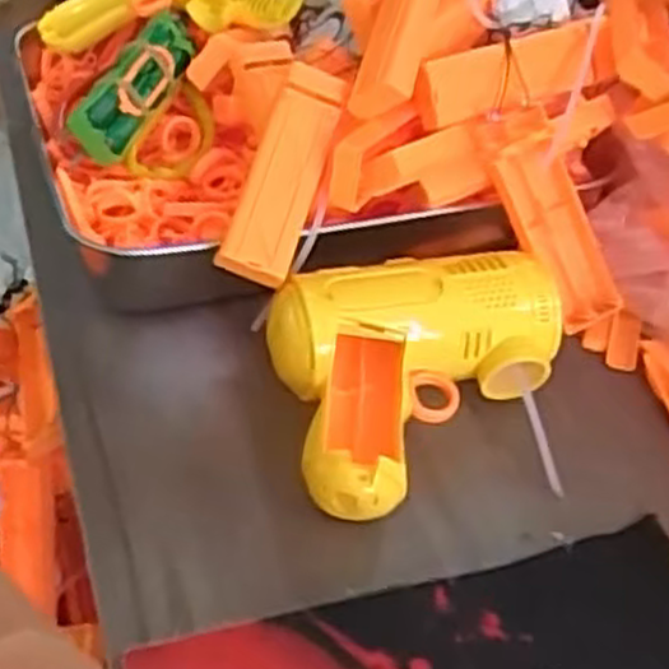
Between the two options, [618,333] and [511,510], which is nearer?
[511,510]

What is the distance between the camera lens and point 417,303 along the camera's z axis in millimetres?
451

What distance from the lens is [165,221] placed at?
0.506m

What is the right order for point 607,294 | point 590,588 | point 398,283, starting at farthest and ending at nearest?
point 607,294, point 398,283, point 590,588

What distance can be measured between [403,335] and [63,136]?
0.701 ft

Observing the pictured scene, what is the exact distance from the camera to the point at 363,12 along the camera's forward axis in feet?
1.673

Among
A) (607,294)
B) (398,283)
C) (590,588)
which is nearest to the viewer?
(590,588)

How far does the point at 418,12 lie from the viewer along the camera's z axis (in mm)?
505

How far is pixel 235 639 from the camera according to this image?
0.383m

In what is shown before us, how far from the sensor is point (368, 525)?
0.426 m

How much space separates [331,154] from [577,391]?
17.0 cm

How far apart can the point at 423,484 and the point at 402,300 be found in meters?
0.083

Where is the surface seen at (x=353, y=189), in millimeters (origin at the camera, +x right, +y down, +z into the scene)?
(9, -67, 466)

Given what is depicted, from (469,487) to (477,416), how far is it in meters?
0.040

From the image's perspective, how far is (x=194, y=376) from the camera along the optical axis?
0.492 metres

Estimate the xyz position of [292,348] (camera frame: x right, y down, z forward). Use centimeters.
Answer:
(-1.9, 0.6, 44.7)

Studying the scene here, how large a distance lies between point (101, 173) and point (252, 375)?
0.141m

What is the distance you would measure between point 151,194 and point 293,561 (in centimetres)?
20.7

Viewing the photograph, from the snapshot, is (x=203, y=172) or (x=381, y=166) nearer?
(x=381, y=166)

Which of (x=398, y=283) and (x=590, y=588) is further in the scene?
(x=398, y=283)

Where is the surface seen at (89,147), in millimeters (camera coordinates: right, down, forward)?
(-127, -97, 513)

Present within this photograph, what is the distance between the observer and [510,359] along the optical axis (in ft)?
1.491

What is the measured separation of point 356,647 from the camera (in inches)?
15.13
